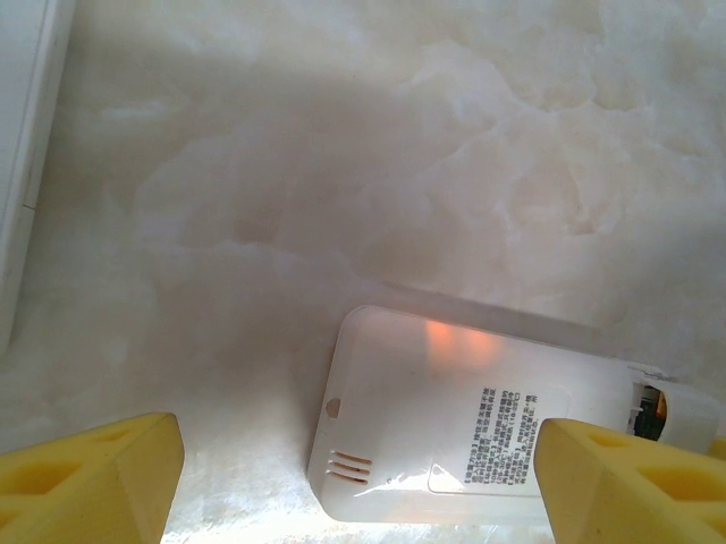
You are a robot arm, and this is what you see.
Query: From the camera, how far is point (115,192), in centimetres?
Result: about 10.2 centimetres
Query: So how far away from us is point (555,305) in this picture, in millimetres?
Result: about 148 millimetres
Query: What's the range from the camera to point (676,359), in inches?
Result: about 6.7 inches
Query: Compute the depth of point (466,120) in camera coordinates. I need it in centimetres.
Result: about 13.4 centimetres
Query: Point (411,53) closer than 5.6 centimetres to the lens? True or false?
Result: false
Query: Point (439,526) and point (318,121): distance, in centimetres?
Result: about 12.4 centimetres
